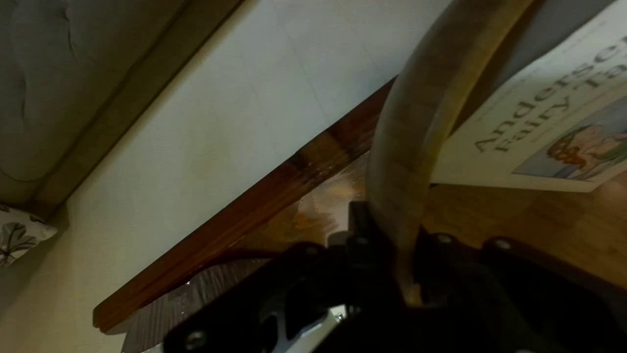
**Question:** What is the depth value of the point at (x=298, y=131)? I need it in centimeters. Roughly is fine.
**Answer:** It's roughly 46cm from the lens.

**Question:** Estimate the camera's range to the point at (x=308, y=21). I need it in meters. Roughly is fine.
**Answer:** 0.49m, roughly.

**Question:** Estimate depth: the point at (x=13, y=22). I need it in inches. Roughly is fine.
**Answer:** Maybe 22in.

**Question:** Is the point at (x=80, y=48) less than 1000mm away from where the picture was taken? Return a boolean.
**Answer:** True

